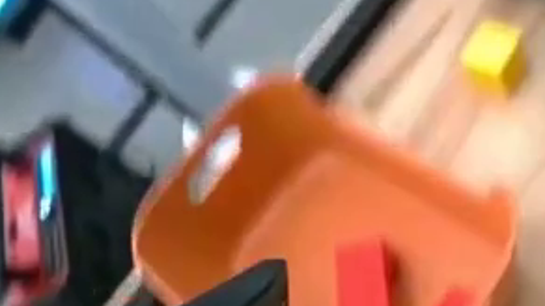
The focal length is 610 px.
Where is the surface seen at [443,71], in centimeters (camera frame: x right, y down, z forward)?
(12.0, -5.8, 41.6)

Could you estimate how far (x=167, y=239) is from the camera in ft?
1.267

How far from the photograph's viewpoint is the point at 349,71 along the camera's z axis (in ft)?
1.511

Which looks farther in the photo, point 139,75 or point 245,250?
point 139,75

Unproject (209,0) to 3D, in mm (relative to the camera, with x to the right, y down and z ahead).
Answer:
(-191, -498, 2106)

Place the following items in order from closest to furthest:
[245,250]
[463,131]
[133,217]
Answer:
[463,131], [245,250], [133,217]

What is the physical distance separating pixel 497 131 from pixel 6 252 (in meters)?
1.127

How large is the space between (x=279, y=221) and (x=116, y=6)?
1.096 m

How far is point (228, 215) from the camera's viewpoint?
415 mm

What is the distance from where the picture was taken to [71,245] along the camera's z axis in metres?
1.280

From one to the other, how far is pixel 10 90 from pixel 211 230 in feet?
7.337

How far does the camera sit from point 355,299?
1.084ft

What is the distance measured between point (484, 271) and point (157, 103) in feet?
5.671

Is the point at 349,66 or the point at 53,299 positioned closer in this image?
the point at 349,66

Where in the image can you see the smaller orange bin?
[327, 250]

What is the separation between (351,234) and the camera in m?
0.387

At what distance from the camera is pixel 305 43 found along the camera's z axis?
1785mm

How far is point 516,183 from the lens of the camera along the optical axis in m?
0.347
